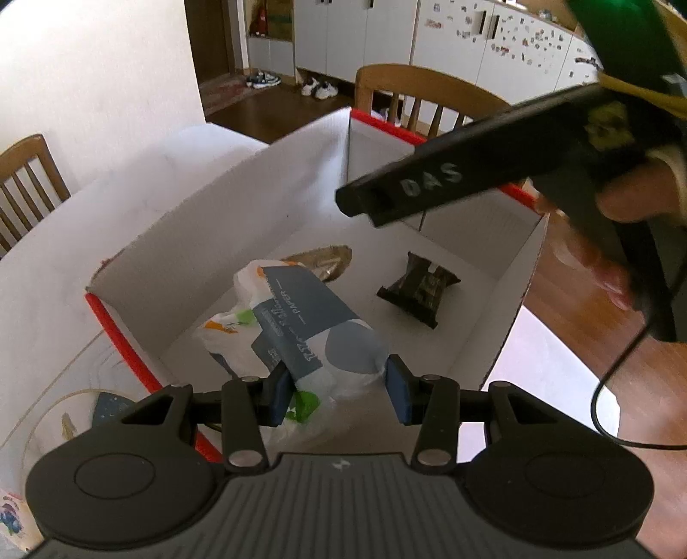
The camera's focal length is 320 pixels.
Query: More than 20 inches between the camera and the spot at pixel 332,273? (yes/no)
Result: no
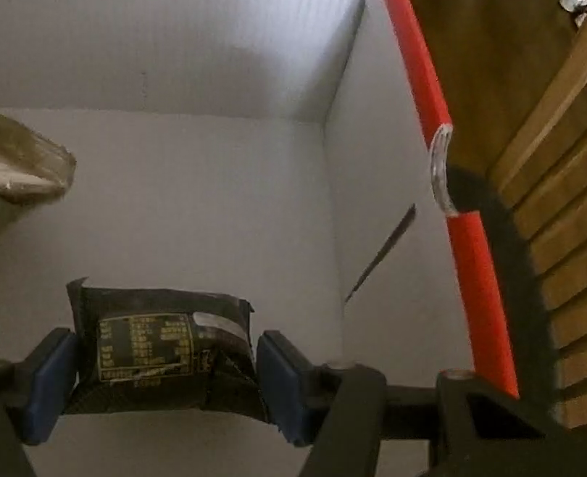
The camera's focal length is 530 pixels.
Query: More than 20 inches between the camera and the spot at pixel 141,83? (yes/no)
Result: no
